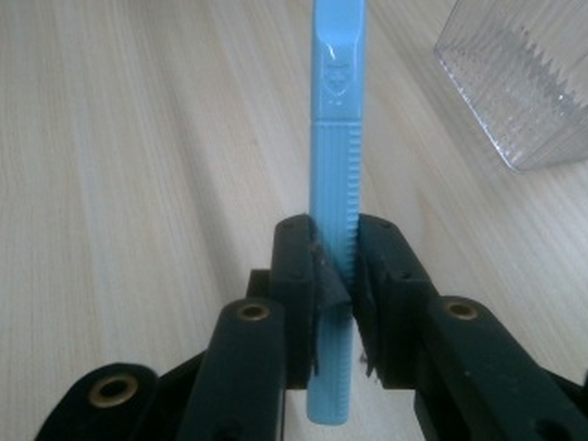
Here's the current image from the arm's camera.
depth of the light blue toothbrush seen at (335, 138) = 8.0 centimeters
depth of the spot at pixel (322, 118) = 7.8 centimeters
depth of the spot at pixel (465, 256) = 18.6 centimeters
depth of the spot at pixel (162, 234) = 16.7 centimeters
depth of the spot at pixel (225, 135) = 19.4 centimeters
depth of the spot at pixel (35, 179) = 16.9 centimeters
